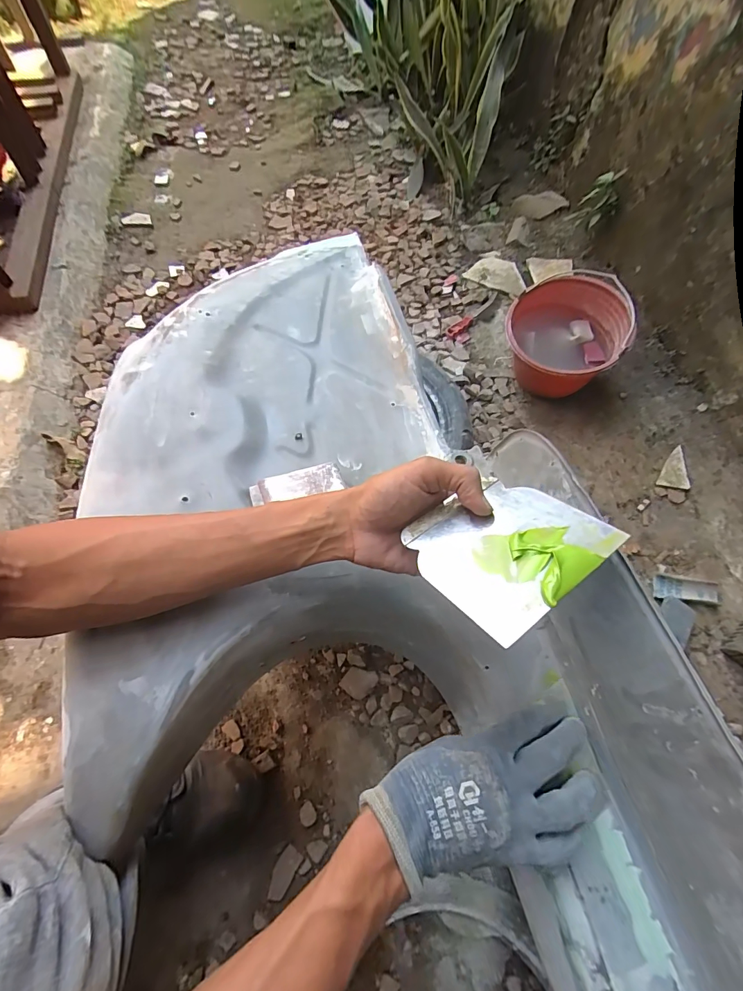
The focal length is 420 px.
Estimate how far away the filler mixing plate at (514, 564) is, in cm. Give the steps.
Edge pixels: (475, 624), (595, 517)
Real size ≈ 11.5 cm
Apparent size = √((595 − 475)² + (624 − 517)²) = 161 px
Depth = focal length × real size ÷ apparent size = 420 × 11.5 ÷ 161 = 30.0 cm
